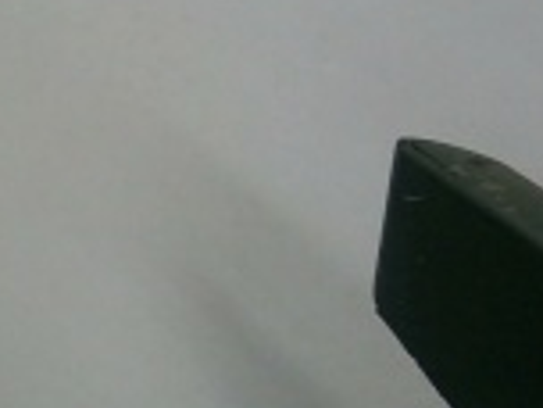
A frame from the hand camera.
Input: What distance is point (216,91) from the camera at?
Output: 19 cm
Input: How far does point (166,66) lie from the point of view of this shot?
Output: 20 cm
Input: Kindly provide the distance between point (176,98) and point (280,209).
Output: 4 cm
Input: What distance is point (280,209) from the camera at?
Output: 17 cm
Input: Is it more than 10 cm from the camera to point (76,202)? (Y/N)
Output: Y
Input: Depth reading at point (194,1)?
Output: 21 cm
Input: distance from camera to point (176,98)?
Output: 19 cm
